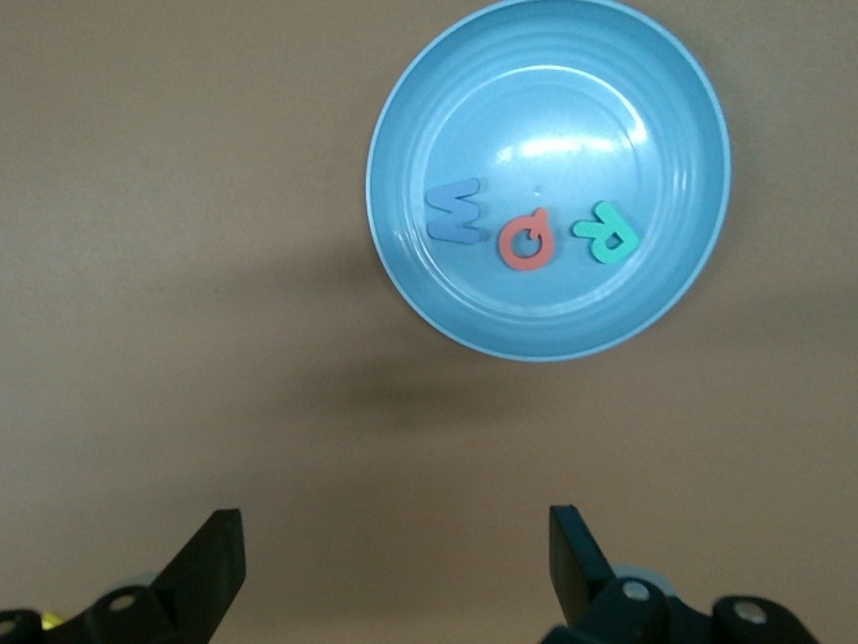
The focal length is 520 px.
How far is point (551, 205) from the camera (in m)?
0.305
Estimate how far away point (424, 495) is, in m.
0.372
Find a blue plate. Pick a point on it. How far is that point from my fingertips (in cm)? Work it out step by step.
Where the fingertips would meet: pixel (397, 512), depth ≈ 16.4 cm
Blue plate: pixel (550, 167), depth ≈ 30.0 cm
Ahead = object depth − fingertip depth = 30.0 − 16.4 = 13.6 cm
Right of the fingertips ≈ 8.0 cm
Down from the fingertips ≈ -15.1 cm
Distance = √(ahead² + right² + down²) = √(13.6² + 8.0² + (-15.1)²) = 21.8 cm
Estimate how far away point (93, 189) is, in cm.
35.3
